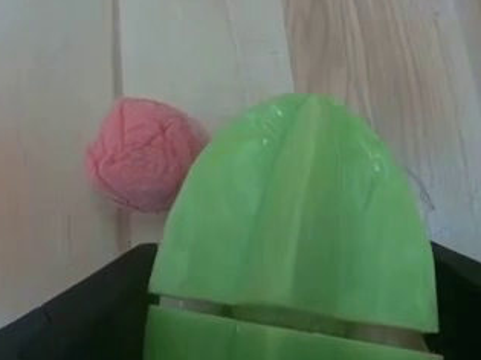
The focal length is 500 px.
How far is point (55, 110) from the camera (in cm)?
12.6
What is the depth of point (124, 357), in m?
0.08
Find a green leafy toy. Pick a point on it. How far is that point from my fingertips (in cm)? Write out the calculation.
Where the fingertips would meet: at (287, 260), depth ≈ 10.9 cm
Green leafy toy: at (295, 246), depth ≈ 7.7 cm
Forward = object depth - fingertip depth = 7.7 - 10.9 = -3.2 cm
Right of the fingertips ≈ -0.2 cm
Down from the fingertips ≈ -0.8 cm
Distance = √(forward² + right² + down²) = √((-3.2)² + (-0.2)² + (-0.8)²) = 3.3 cm
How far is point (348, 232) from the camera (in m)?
0.08
